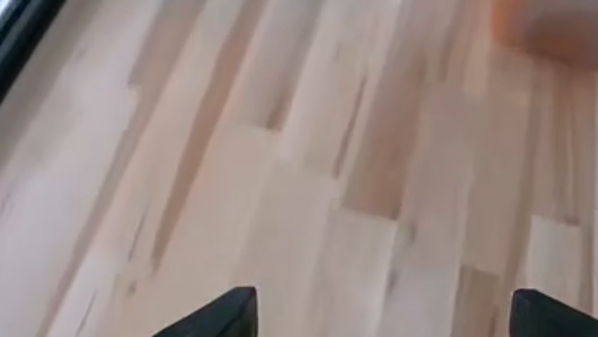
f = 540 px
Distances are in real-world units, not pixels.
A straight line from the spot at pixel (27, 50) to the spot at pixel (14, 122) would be two inches long.
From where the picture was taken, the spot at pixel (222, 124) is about fifteen inches away.
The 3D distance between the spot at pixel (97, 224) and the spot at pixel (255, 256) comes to four inches.
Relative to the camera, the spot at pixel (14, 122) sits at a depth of fifteen inches.
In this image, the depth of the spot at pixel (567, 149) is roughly fifteen inches.
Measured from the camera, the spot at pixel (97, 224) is thirteen inches away.
